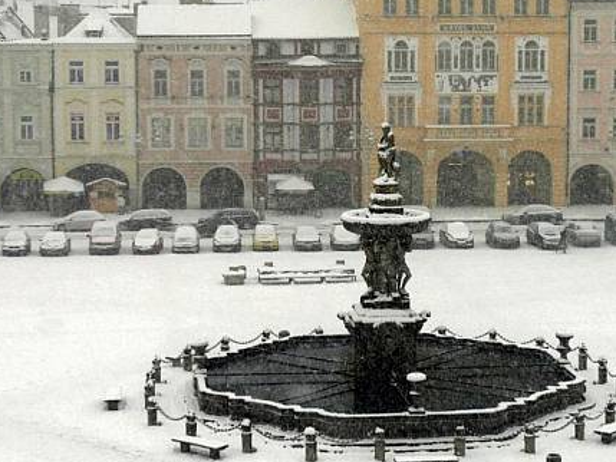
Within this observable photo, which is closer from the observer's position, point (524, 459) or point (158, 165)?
point (524, 459)

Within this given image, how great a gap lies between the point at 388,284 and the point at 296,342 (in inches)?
205

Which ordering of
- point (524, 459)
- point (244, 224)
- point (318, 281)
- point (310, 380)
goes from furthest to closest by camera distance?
point (244, 224) → point (318, 281) → point (310, 380) → point (524, 459)

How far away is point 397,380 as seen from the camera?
27.2 meters

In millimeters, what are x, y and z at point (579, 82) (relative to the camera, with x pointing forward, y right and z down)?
(65015, 13583, -7441)

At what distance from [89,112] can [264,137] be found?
28.5 ft

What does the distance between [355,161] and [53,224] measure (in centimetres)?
1544

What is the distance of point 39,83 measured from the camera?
6485 centimetres

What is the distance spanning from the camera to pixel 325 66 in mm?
63987

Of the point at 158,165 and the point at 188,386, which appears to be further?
the point at 158,165

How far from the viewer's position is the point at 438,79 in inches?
2539

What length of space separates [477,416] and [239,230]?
31397 millimetres

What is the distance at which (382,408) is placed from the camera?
2625 cm

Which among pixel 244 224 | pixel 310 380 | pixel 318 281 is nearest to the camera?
pixel 310 380

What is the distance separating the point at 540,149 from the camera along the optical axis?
2563 inches

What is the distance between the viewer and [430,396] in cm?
2718

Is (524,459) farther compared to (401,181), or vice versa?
(401,181)

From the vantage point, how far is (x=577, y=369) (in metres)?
29.9

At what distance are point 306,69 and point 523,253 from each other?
1898cm

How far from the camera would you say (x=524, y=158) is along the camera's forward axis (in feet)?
215

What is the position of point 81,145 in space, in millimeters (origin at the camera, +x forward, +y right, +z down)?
(65115, -11157, -4211)

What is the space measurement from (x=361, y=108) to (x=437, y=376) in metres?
37.1

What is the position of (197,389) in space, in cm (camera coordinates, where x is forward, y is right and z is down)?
(2731, -228, 328)
